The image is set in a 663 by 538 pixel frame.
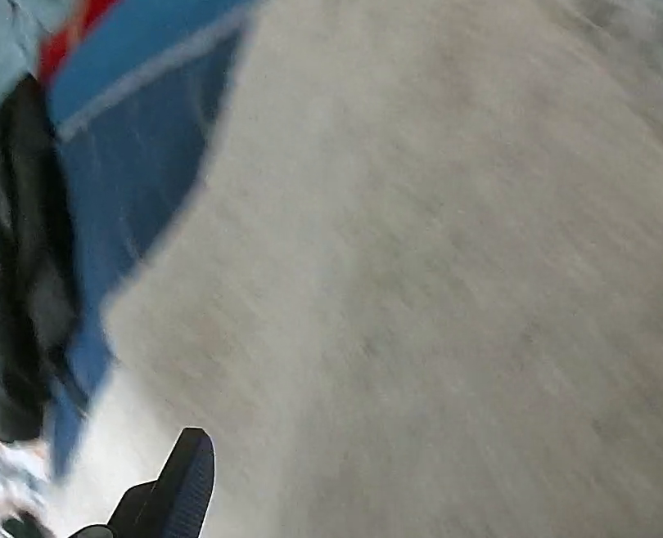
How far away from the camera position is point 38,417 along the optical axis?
0.393 metres

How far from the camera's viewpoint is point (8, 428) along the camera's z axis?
0.388 meters

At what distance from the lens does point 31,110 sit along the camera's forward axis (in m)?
0.290

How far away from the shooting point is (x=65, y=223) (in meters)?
0.282

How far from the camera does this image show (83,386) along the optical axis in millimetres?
300

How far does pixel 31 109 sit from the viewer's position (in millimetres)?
291

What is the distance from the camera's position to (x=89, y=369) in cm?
28.6

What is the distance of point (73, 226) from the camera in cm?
27.7

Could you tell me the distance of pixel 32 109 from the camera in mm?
291
